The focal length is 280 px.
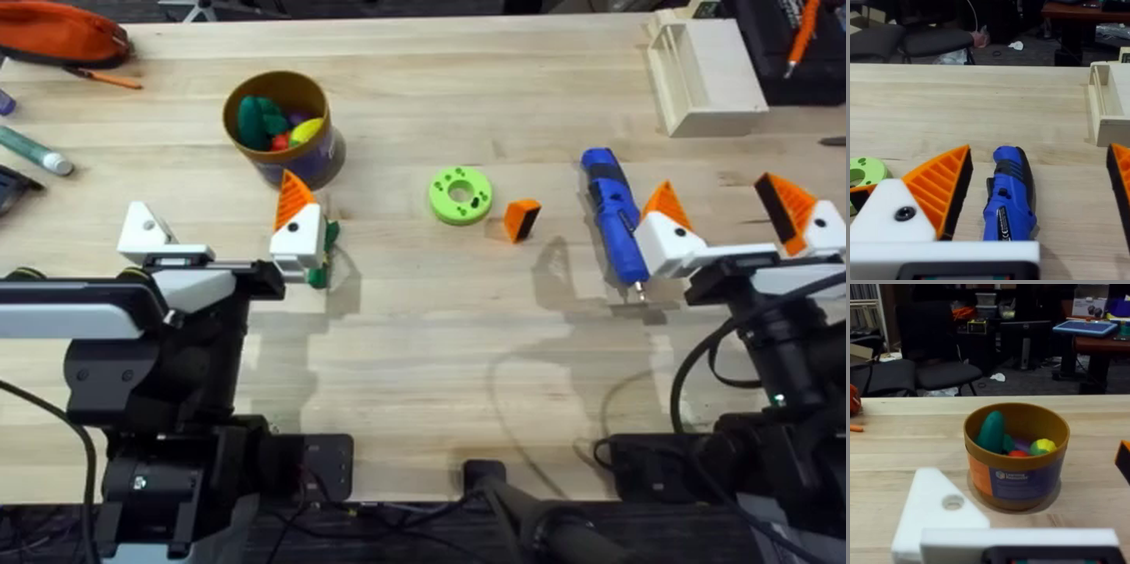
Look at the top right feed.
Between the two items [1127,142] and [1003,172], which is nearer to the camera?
[1003,172]

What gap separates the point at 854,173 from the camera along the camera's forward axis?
0.41 metres

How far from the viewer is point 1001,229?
278 mm

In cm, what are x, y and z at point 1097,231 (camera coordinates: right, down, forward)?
(12.0, 10.3, 30.6)

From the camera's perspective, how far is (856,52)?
5.732 feet

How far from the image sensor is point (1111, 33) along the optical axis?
2.90 metres

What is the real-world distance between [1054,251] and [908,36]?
2.19 metres

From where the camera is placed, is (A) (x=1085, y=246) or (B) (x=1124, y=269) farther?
(A) (x=1085, y=246)

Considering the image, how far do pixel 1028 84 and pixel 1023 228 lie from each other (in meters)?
0.36

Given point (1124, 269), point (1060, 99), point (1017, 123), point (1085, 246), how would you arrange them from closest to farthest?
point (1124, 269), point (1085, 246), point (1017, 123), point (1060, 99)

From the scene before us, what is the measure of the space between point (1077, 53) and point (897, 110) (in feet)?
4.03

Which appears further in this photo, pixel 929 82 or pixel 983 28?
pixel 983 28

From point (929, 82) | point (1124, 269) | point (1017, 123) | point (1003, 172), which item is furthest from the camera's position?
point (929, 82)

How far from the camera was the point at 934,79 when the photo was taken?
0.63 m

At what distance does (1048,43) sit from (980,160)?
294.4cm

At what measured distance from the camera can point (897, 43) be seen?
1967mm

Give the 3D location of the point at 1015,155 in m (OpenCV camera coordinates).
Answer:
(0.033, 0.021, 0.365)

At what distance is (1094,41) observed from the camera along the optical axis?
111.52 inches

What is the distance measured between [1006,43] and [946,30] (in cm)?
103.0

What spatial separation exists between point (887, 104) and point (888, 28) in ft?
5.62

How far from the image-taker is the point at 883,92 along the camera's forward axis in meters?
0.61

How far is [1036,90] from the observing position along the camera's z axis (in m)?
0.55

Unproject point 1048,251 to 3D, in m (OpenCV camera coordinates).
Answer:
(0.062, 0.118, 0.298)
